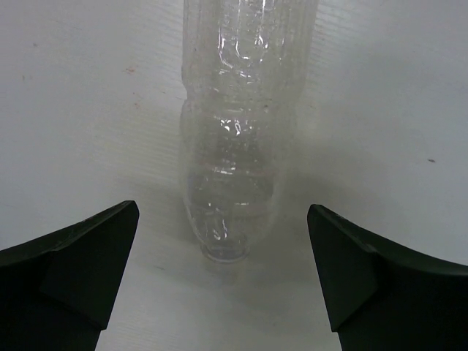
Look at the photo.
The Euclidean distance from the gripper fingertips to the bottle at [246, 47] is 0.10 m.
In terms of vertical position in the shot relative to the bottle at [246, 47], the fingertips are further down.
